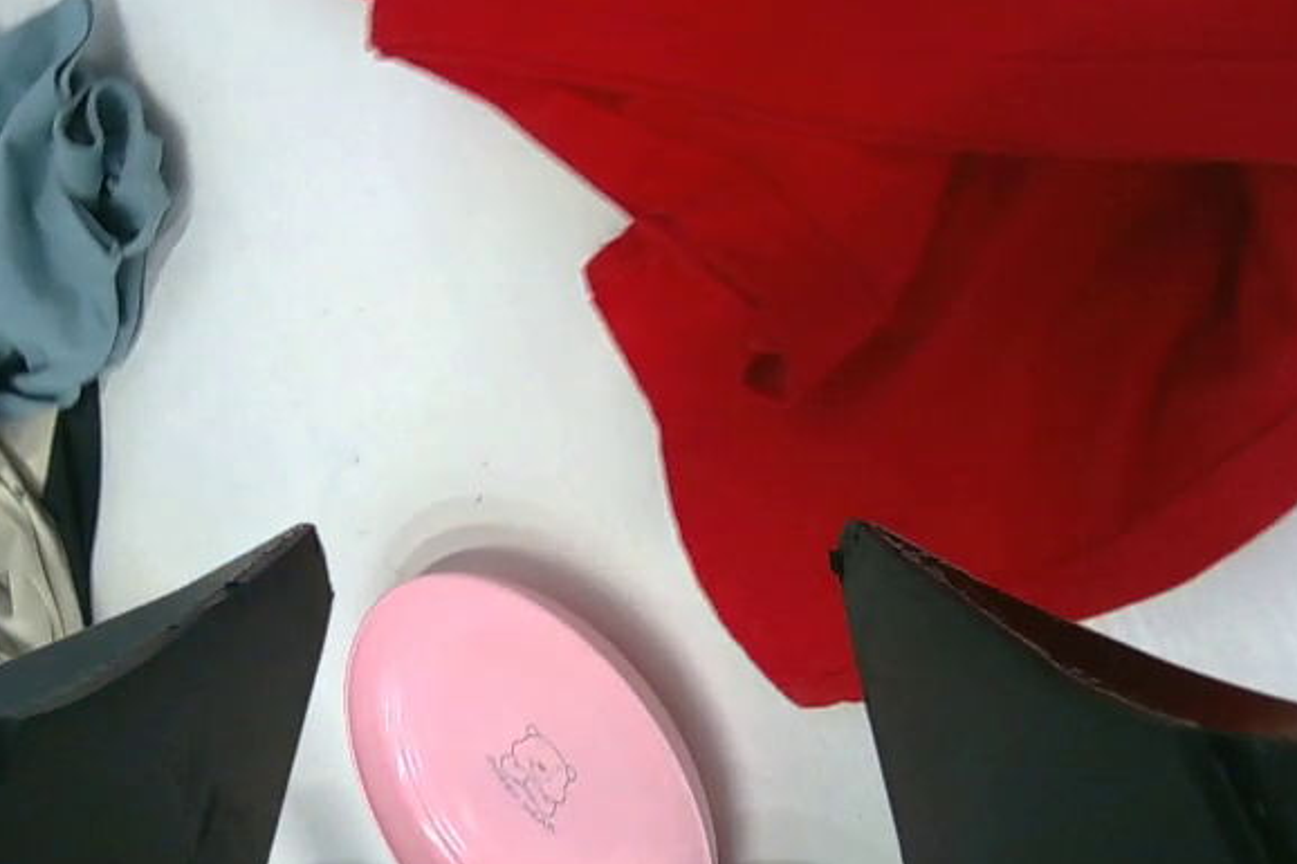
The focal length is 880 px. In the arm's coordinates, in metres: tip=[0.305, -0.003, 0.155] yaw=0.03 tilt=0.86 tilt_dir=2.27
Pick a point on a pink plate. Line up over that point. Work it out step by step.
Pink plate: pixel (530, 779)
Where the gripper would land: (846, 412)
Error right in the image ~ -0.138 m
Error up in the image ~ -0.187 m
Image right, in the arm's axes = (cos(yaw), sin(yaw)) = (cos(0.03), sin(0.03)) = (1.000, 0.030)
Image up, in the arm's axes = (-sin(yaw), cos(yaw)) = (-0.030, 1.000)
Move = error right * image right + error up * image up = -0.138 * (1.000, 0.030) + (-0.187) * (-0.030, 1.000) = (-0.132, -0.191) m
New position = tip + move = (0.305, -0.003) + (-0.132, -0.191) = (0.173, -0.194) m
Length of the move = sqrt((-0.132)**2 + (-0.191)**2) = 0.232 m
Already lined up (within 0.02 m)? 0.232 >= 0.02, so no
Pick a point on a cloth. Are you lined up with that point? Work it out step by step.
Cloth: pixel (954, 158)
Where the gripper would land: (846, 412)
Error right in the image ~ 0.027 m
Error up in the image ~ 0.066 m
Image right, in the arm's axes = (cos(yaw), sin(yaw)) = (cos(0.03), sin(0.03)) = (1.000, 0.030)
Image up, in the arm's axes = (-sin(yaw), cos(yaw)) = (-0.030, 1.000)
Move = error right * image right + error up * image up = 0.027 * (1.000, 0.030) + 0.066 * (-0.030, 1.000) = (0.025, 0.067) m
New position = tip + move = (0.305, -0.003) + (0.025, 0.067) = (0.330, 0.064) m
Length of the move = sqrt(0.025**2 + 0.067**2) = 0.072 m
Lined up (within 0.02 m)? 0.072 >= 0.02, so no
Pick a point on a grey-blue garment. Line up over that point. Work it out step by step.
Grey-blue garment: pixel (21, 196)
Where the gripper would land: (846, 412)
Error right in the image ~ -0.412 m
Error up in the image ~ 0.065 m
Image right, in the arm's axes = (cos(yaw), sin(yaw)) = (cos(0.03), sin(0.03)) = (1.000, 0.030)
Image up, in the arm's axes = (-sin(yaw), cos(yaw)) = (-0.030, 1.000)
Move = error right * image right + error up * image up = -0.412 * (1.000, 0.030) + 0.065 * (-0.030, 1.000) = (-0.414, 0.053) m
New position = tip + move = (0.305, -0.003) + (-0.414, 0.053) = (-0.109, 0.050) m
Length of the move = sqrt((-0.414)**2 + 0.053**2) = 0.417 m
Already lined up (within 0.02 m)? 0.417 >= 0.02, so no
